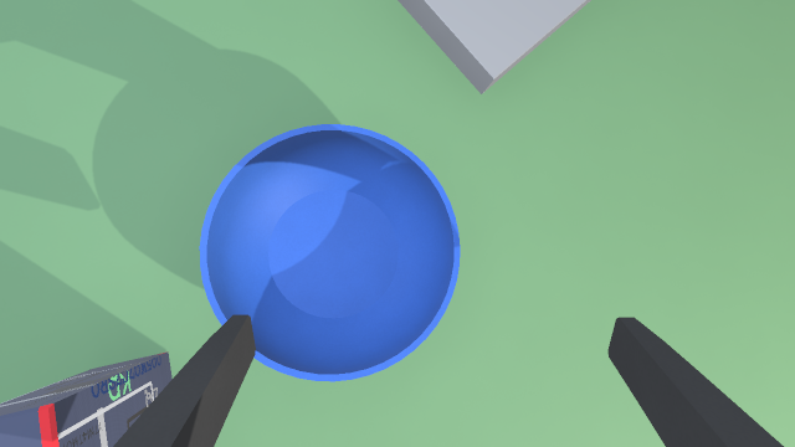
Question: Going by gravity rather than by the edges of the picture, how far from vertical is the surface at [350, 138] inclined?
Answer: 9°.

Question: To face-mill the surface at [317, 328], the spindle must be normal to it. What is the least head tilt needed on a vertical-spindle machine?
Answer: 41°.

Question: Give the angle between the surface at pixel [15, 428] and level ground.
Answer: 0°.

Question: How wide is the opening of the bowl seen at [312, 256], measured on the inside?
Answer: 8.7 cm.

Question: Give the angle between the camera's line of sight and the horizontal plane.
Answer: 78°.

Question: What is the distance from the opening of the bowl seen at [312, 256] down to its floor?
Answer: 2.9 cm.

